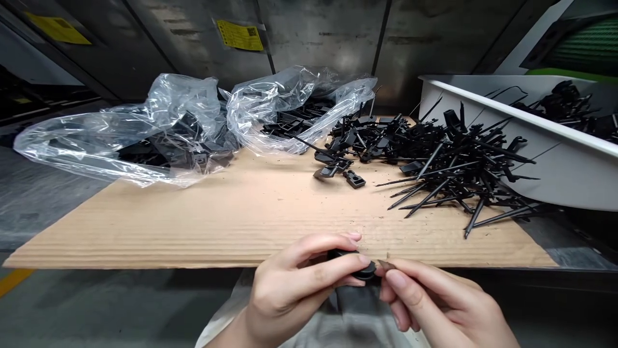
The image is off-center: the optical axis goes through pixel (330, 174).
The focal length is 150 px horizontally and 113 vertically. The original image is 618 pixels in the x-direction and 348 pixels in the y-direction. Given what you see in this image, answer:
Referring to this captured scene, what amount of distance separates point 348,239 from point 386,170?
172 millimetres

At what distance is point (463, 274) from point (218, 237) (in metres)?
0.284

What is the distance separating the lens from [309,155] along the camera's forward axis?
0.287 metres

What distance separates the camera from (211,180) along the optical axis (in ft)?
0.771

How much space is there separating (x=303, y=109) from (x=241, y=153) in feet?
0.674

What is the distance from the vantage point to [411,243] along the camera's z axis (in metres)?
0.169

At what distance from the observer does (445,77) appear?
1.247 feet

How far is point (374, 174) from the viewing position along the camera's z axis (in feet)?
0.815

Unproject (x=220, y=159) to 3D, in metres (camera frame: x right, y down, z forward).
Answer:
(-0.175, -0.031, 0.244)

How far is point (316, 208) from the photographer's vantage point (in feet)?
0.658

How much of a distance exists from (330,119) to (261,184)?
0.545ft

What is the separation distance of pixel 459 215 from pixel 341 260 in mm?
180

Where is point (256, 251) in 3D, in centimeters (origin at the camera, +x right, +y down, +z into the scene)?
(-7.7, 10.8, 16.0)

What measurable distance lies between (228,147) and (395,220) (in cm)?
27.9

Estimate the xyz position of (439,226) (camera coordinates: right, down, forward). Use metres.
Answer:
(0.132, 0.084, 0.185)

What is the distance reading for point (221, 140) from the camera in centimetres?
24.2

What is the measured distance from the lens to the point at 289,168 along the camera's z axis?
0.844ft

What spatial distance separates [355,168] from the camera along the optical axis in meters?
0.261
